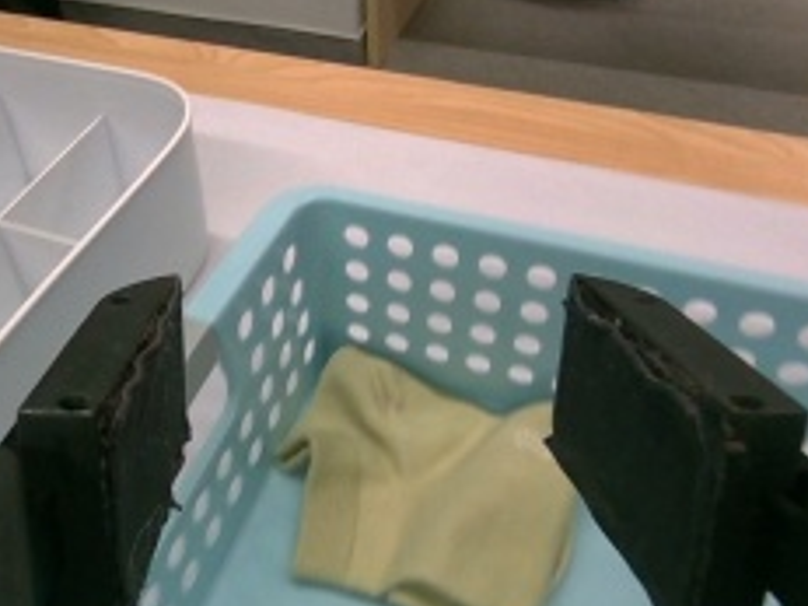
**Not the length, the width: how wide is the pale yellow-green folded sock?**
Around 9.6 centimeters, I'd say.

